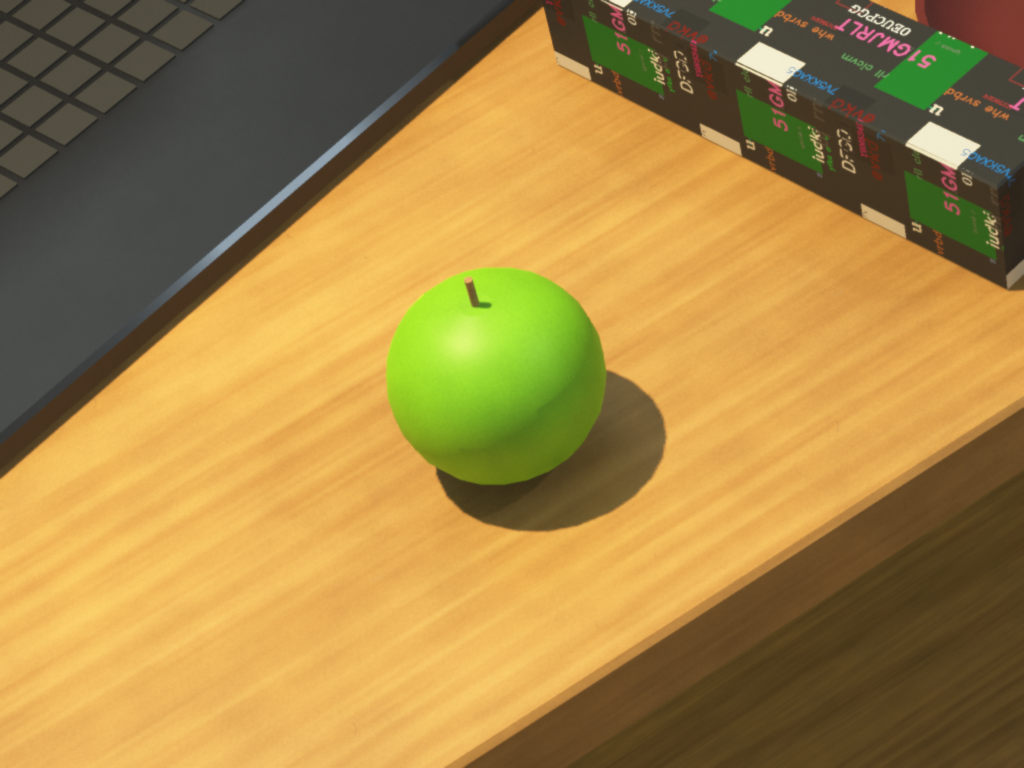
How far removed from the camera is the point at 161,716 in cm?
81.9

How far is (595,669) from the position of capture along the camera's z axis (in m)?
0.800

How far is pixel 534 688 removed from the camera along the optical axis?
2.623ft

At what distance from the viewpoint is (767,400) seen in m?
0.857

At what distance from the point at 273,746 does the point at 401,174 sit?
234mm

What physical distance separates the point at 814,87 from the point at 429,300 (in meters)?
0.144

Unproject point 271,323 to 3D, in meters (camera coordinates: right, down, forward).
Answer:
(-0.077, -0.019, 0.923)

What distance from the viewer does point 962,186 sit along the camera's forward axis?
851mm

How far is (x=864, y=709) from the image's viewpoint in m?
1.741

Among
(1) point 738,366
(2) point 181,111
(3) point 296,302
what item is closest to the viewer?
(1) point 738,366

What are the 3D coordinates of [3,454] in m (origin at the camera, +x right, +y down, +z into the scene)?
(-0.159, 0.022, 0.897)

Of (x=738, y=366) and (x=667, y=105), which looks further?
(x=667, y=105)

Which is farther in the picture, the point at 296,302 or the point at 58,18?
the point at 58,18

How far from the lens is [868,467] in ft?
2.727

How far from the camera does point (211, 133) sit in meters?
0.976

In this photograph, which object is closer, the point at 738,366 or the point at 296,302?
the point at 738,366

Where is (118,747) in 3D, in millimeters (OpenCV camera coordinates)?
(-112, 103, 814)

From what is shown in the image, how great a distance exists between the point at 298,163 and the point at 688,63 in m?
0.136

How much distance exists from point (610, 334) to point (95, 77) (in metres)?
0.233

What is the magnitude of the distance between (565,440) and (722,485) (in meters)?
0.049

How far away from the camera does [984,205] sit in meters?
0.849

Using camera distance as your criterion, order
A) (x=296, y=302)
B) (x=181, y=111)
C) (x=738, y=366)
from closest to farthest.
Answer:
(x=738, y=366), (x=296, y=302), (x=181, y=111)

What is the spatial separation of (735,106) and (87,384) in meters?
0.225
